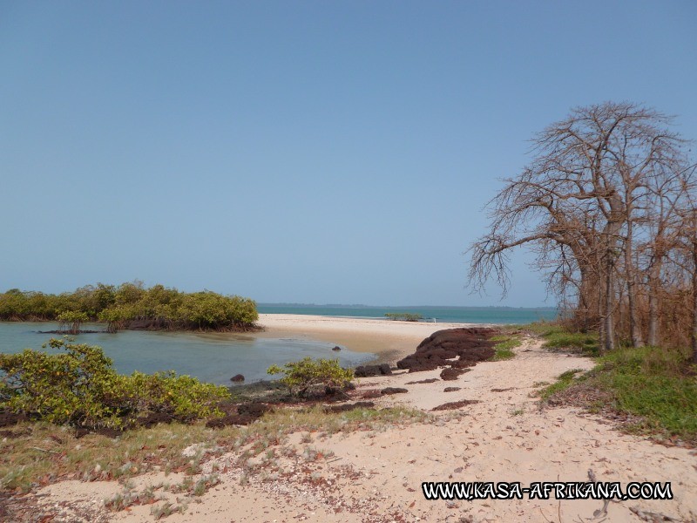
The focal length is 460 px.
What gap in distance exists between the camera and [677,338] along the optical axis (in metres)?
11.4

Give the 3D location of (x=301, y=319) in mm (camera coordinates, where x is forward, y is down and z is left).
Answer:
(61344, 7705, 6199)

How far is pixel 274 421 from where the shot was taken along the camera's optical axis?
8.27 m

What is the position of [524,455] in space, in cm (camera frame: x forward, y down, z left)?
(546, 230, -208)

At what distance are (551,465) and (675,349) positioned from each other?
6.95 metres

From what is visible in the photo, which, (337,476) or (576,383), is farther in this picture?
(576,383)

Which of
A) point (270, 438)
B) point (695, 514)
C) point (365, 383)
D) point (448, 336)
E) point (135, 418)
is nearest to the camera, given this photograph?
point (695, 514)

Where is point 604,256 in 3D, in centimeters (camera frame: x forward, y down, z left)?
(1338, -14, -742)

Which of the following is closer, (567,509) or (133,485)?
(567,509)

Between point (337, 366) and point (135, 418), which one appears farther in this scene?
point (337, 366)

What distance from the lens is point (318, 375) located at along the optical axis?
38.0 feet

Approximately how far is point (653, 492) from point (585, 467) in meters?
0.67

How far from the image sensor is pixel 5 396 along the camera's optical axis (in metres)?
8.80

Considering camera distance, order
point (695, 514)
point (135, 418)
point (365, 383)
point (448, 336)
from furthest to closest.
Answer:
point (448, 336) → point (365, 383) → point (135, 418) → point (695, 514)

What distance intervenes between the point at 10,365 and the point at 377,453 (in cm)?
724

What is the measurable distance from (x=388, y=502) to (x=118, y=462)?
12.7 ft

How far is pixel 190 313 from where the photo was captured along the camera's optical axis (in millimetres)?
39719

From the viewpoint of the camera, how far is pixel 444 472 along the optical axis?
5344 millimetres

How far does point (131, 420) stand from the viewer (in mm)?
8289

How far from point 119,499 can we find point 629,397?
7.02 meters

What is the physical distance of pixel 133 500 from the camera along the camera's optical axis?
5.28 m

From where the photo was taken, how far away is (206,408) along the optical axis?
9148 millimetres

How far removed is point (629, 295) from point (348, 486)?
35.7ft
